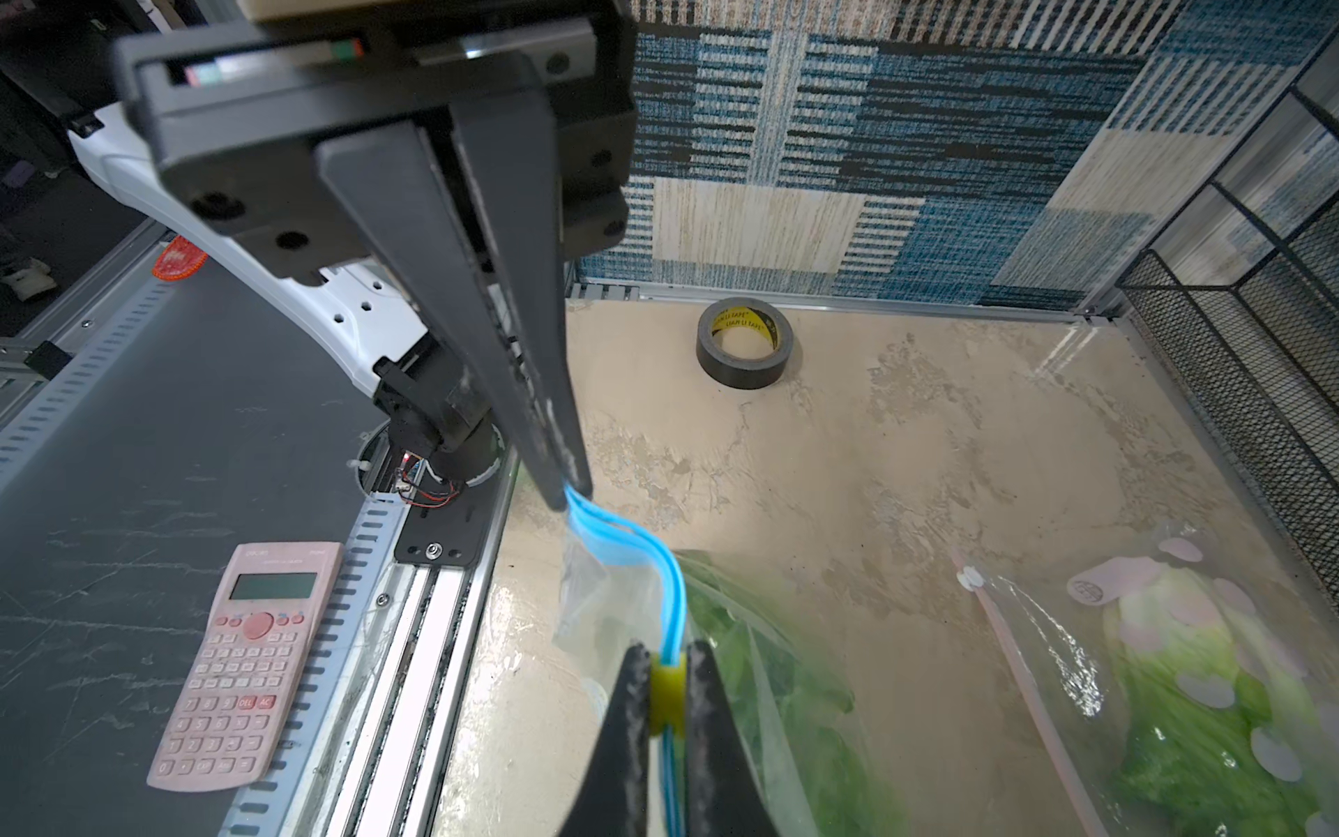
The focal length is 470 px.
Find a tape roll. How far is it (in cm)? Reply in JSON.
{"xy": [736, 312], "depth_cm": 55.5}
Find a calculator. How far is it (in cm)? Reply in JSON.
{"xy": [225, 725], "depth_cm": 32.5}
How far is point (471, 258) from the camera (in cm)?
10.7
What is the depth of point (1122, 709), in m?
0.32
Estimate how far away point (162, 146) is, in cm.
9.0
